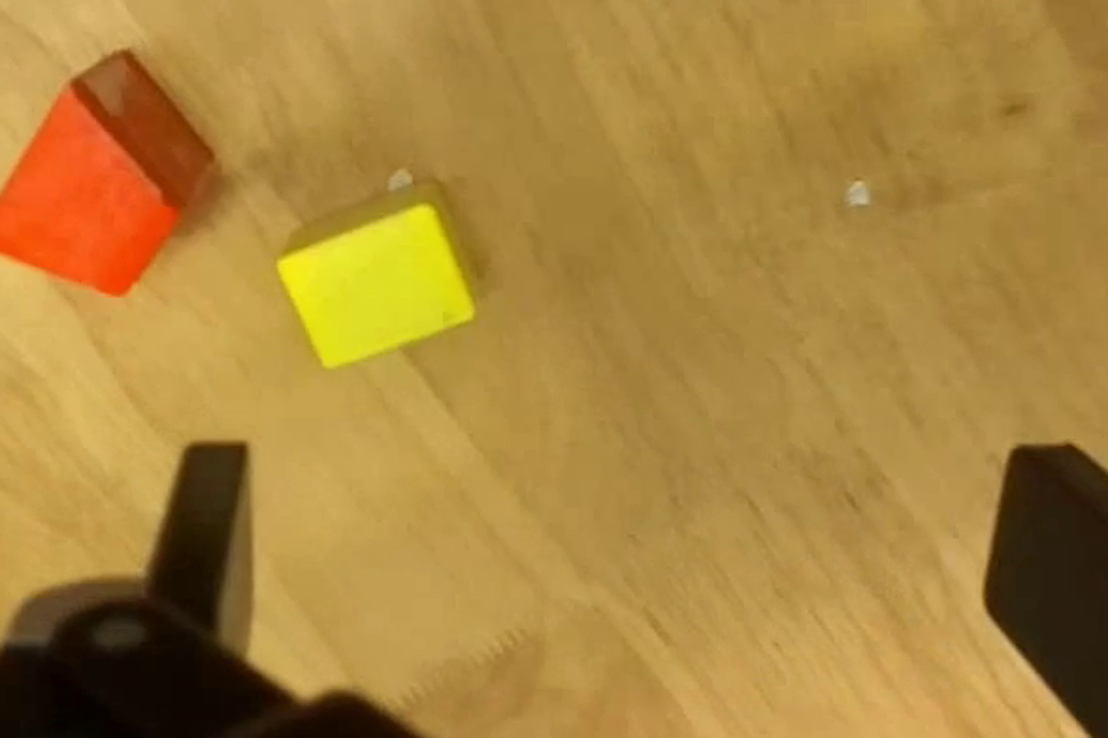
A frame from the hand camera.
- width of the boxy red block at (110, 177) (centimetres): 3.2
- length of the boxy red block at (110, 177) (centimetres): 4.7
